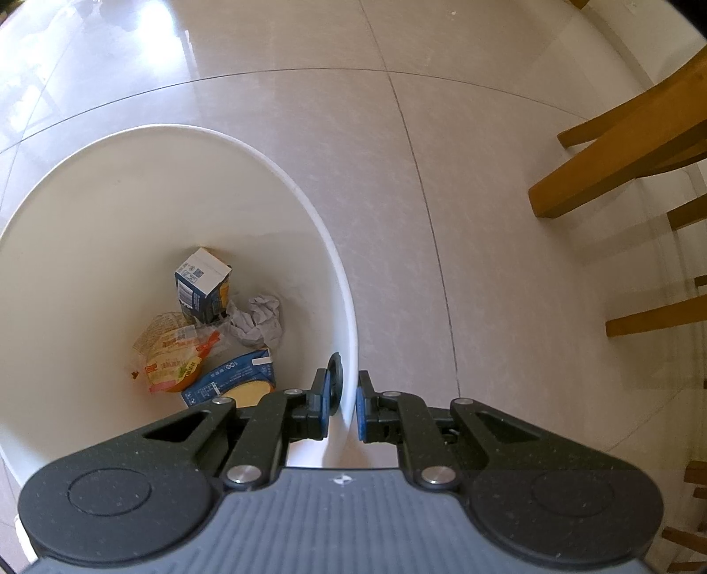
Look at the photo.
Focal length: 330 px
Along the viewing direction, how far away is point (283,32)?
(1) 21.1 cm (2) 45.4 cm
Answer: (2) 45.4 cm
what depth is point (159,95) at
(1) 26.8 cm (2) 40.2 cm
Answer: (2) 40.2 cm
Say the depth of point (443,87).
(1) 48.1 cm (2) 33.5 cm (3) 68.9 cm (4) 98.9 cm
Answer: (1) 48.1 cm
Estimate the camera's range to point (445,254).
(1) 72.1 cm (2) 42.8 cm
Answer: (2) 42.8 cm
Estimate the real-world distance between point (445,254) and point (159,95).
(1) 16.3 cm (2) 49.4 cm (3) 28.4 cm (4) 86.0 cm
Answer: (2) 49.4 cm
Depth reading at point (301,13)?
(1) 69.7 cm (2) 154.8 cm (3) 103.9 cm (4) 46.8 cm
Answer: (4) 46.8 cm
How far does point (185,32) lie from the point of view of this shot?
(1) 42.6 cm (2) 87.1 cm
Answer: (1) 42.6 cm
How far away from the viewer does point (420,140) sit?
(1) 45.1 cm (2) 20.8 cm (3) 97.6 cm
Answer: (1) 45.1 cm
